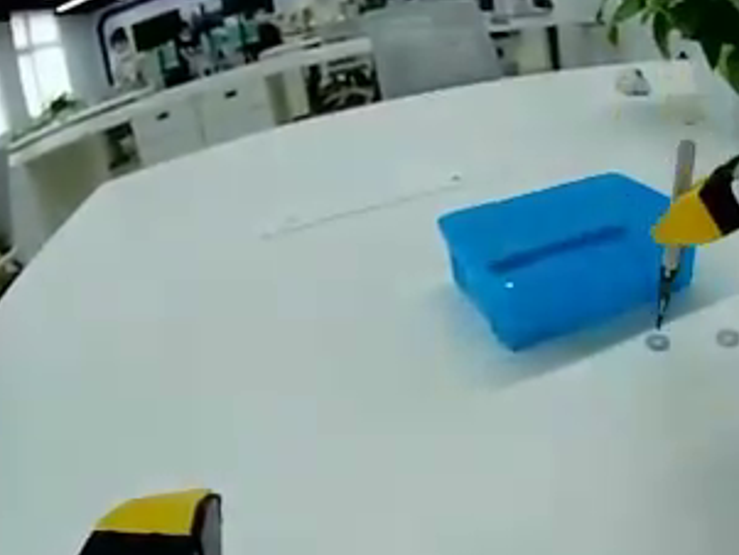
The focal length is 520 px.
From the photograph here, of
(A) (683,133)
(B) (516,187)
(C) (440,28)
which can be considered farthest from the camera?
(C) (440,28)

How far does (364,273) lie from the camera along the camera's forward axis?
1.494ft

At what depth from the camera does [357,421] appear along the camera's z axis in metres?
0.305

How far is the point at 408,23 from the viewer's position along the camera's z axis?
161.8 centimetres

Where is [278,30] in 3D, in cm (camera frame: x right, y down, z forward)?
(-102.9, -242.1, 475.8)

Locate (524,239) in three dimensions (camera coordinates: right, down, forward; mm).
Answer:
(125, -31, 404)

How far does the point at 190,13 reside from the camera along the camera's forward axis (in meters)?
4.752

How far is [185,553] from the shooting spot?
3.20 inches

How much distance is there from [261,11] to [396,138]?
4787 millimetres

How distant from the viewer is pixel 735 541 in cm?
16.6

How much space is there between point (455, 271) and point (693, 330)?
0.583 feet

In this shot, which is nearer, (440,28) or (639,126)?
(639,126)

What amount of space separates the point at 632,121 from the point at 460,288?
1.624ft

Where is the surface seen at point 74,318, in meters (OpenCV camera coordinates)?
(-0.341, 0.048, 0.521)

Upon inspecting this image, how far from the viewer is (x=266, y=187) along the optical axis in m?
0.726

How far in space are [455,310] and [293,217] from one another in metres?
0.295

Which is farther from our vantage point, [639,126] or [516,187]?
[639,126]

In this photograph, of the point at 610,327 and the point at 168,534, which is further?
the point at 610,327

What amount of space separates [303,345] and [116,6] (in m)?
6.095

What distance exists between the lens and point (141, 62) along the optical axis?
4.665m

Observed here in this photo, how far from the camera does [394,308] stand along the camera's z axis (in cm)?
39.9

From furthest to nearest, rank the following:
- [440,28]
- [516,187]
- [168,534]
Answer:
[440,28] > [516,187] > [168,534]

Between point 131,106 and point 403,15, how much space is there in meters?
1.780
